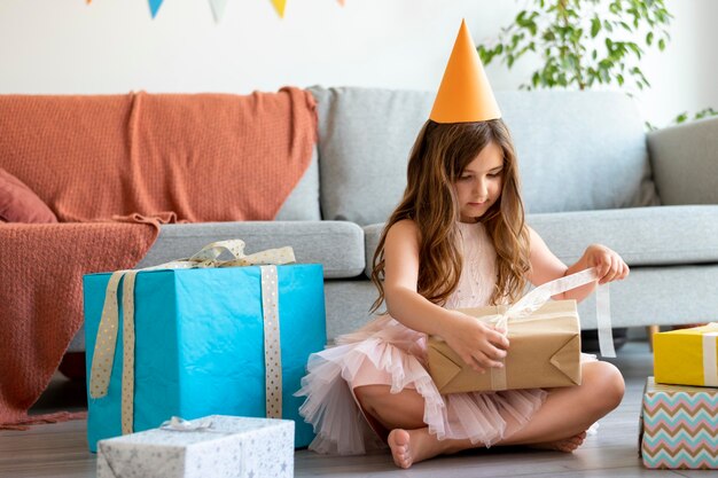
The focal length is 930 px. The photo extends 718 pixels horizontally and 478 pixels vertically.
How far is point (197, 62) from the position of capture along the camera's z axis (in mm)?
3104

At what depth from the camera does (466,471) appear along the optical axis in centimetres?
133

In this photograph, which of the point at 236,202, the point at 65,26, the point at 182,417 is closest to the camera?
the point at 182,417

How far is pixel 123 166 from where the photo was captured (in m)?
2.57

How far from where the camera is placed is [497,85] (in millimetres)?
3260

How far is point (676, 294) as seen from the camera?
2234 mm

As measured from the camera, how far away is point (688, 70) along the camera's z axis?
11.2ft

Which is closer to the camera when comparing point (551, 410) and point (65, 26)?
point (551, 410)

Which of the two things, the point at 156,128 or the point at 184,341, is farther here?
the point at 156,128

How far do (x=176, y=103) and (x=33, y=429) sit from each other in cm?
114

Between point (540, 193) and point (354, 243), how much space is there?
842 mm

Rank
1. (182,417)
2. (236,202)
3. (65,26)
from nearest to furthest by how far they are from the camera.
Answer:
(182,417)
(236,202)
(65,26)

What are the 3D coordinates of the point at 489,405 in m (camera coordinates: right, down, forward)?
(0.20, 0.26, 1.44)

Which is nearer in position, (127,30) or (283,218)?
(283,218)

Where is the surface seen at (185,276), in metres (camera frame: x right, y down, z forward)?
(-0.26, 0.06, 1.42)

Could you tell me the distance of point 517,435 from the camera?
4.69ft

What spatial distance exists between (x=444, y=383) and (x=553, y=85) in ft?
6.72

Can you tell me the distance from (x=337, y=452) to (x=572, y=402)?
39cm

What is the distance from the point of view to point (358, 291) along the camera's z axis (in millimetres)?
2137

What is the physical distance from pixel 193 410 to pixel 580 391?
0.59 meters

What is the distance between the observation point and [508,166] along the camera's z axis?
1605mm

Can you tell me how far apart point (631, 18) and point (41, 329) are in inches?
93.0

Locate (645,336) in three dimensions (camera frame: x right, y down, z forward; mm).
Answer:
(1051, 358, 3418)
